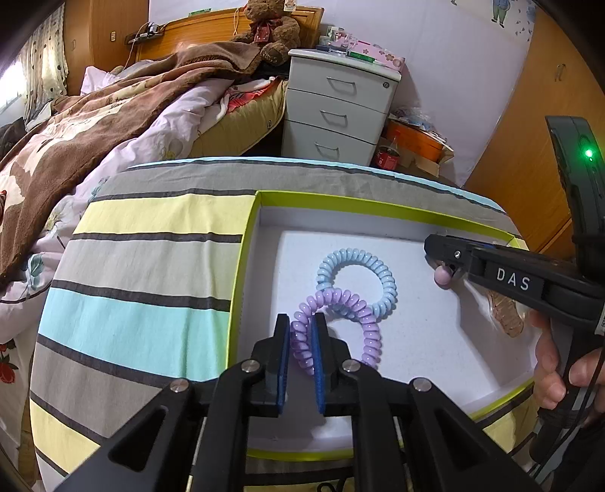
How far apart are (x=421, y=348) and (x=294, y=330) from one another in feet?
0.286

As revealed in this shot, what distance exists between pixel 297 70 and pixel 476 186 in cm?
106.0

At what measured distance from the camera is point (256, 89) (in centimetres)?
66.6

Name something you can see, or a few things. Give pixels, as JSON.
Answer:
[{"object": "purple spiral coil band", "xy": [369, 333]}, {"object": "light blue coil band", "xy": [359, 280]}]

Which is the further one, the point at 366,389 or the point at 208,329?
the point at 208,329

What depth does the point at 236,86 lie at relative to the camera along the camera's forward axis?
0.615 m

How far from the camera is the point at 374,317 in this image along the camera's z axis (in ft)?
0.416

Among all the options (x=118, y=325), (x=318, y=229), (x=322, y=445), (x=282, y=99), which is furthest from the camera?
(x=282, y=99)

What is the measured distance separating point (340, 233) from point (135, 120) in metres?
0.602

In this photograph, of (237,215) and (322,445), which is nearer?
(322,445)

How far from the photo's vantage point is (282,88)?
28.31 inches

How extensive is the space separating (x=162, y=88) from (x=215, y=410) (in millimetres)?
815

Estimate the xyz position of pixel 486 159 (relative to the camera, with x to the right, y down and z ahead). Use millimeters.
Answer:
(1009, -547, 854)

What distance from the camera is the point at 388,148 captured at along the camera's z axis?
88.0cm

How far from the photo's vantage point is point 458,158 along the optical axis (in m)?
1.019

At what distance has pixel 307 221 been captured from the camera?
169mm

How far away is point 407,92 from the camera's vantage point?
0.867 metres

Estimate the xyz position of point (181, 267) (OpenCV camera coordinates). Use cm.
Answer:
(-8.0, 0.5, 14.4)
